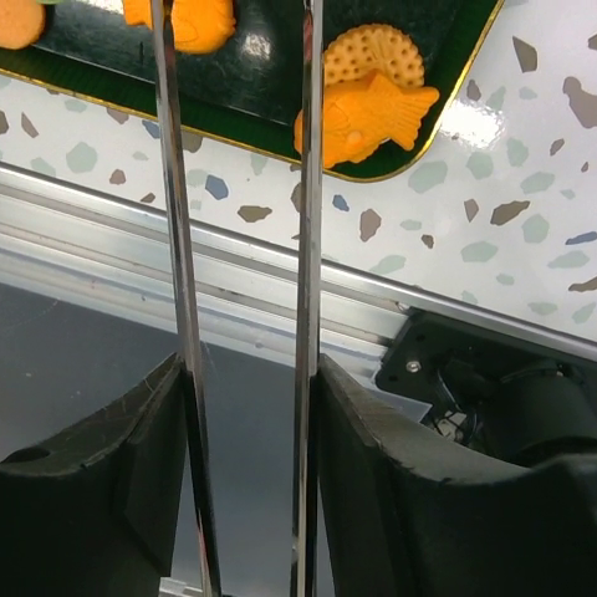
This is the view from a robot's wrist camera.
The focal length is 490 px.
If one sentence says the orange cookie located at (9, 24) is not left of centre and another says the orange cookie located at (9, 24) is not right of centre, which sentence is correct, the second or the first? The second
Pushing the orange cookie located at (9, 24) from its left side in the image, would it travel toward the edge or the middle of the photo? The middle
